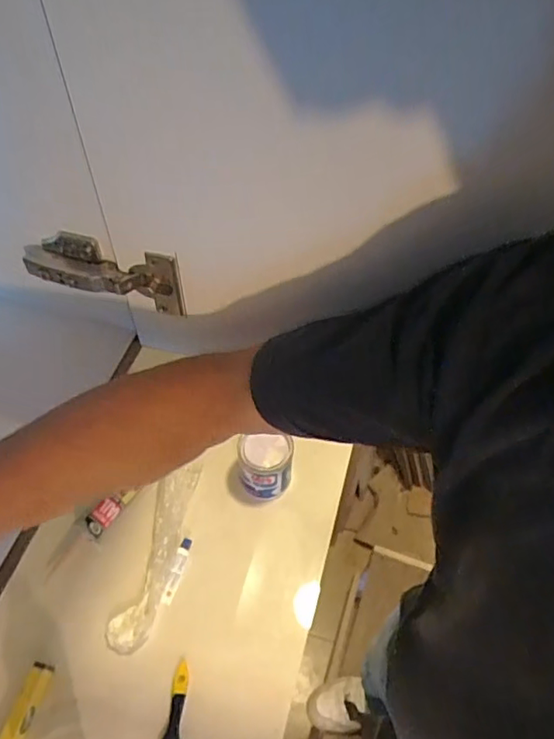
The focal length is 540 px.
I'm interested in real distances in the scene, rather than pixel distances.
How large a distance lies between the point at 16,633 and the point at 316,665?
44.32 inches

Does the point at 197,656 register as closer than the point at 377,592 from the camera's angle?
Yes

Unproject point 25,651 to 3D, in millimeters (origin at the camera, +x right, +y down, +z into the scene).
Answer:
(-394, 441, 845)

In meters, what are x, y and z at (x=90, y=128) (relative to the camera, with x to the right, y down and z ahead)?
(-0.108, -0.140, 0.314)

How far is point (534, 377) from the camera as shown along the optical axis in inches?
8.73

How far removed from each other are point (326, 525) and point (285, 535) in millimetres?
83

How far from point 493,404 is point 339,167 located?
167 mm

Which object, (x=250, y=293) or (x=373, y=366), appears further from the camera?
(x=250, y=293)

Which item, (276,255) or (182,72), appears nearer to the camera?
(182,72)

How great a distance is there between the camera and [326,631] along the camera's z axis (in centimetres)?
175.3

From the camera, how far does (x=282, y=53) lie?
0.21 metres

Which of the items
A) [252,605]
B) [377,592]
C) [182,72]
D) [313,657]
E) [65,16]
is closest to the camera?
[182,72]

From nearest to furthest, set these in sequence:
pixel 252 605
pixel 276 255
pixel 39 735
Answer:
pixel 276 255
pixel 39 735
pixel 252 605

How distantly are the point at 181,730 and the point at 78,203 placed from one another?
0.80 m

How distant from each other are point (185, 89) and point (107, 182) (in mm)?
119

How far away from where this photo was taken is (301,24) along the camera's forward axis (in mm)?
191

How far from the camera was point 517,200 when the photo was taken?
0.31m

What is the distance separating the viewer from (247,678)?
2.904 feet

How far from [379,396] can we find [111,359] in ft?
1.00

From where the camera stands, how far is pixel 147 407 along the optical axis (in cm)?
34.7

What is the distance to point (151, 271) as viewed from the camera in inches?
15.78

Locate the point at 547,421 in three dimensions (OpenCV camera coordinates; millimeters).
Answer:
(106, 20, 213)

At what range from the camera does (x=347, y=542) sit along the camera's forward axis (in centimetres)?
196.7
